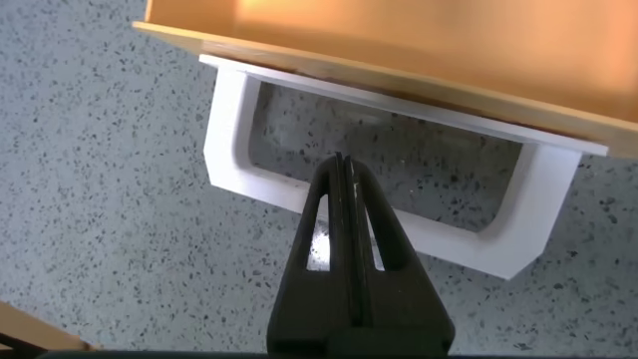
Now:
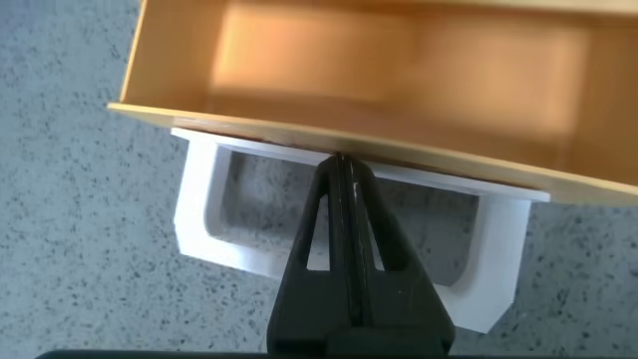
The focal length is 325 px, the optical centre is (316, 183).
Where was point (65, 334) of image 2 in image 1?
[114, 100]
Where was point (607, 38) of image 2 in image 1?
out of view
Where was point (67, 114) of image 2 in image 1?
out of view
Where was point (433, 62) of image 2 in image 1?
out of view
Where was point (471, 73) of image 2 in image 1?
out of view
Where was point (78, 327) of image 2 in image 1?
[127, 93]
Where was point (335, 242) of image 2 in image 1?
on the gripper
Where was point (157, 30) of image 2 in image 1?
out of view
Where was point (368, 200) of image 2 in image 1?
on the gripper
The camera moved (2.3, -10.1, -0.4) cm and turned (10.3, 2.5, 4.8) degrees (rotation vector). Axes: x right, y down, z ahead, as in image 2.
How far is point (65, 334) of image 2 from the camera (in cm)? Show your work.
Match in image 1: (114, 100)
Lens distortion: small
Corrected for the turn = (114, 100) rotated by (-10.3, -2.5, -4.8) degrees = (95, 176)
Parallax in y = 176 - 334 = -158 px
Pixels from centre = 176 - 183 = -7 px
Depth = (focal length * move down - pixels from centre * move ahead) / parallax = (325 * (-10.1) - (-7) * (-0.4)) / (-158) = (-3282.5 - 2.8) / (-158) = -3285.3 / (-158) = 20.8 cm
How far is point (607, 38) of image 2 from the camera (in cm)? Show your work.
Match in image 1: out of view, so can't triangulate
Estimated depth ≈ 12.8 cm
